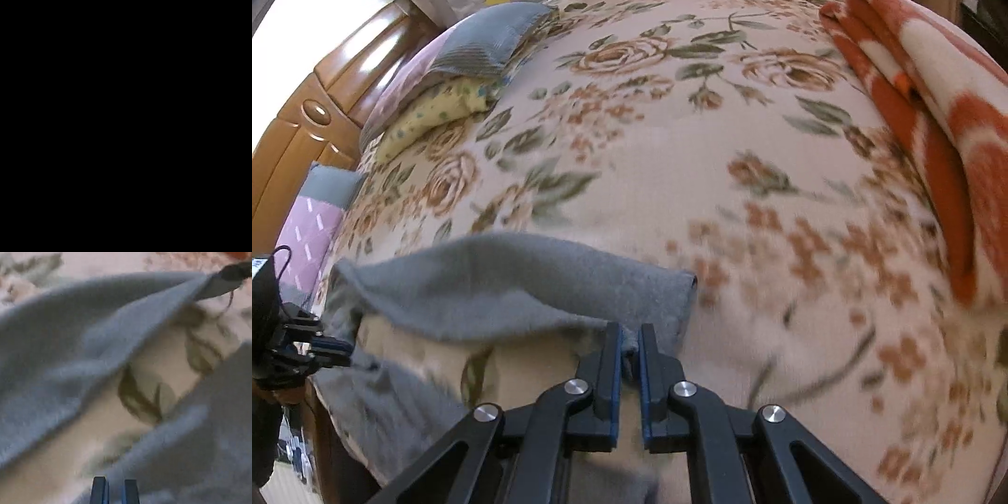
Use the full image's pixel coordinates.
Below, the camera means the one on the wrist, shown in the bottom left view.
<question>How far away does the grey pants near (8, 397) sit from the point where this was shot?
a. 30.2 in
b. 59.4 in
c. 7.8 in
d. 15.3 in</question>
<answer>c</answer>
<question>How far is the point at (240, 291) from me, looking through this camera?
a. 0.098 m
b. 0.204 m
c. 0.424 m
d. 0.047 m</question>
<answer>c</answer>
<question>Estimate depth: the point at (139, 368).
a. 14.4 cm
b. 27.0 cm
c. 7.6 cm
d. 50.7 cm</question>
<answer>b</answer>
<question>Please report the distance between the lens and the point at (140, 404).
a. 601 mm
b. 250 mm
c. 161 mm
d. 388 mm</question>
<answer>b</answer>
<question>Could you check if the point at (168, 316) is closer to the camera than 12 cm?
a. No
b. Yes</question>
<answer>a</answer>
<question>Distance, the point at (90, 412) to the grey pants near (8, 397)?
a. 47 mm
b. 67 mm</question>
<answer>b</answer>
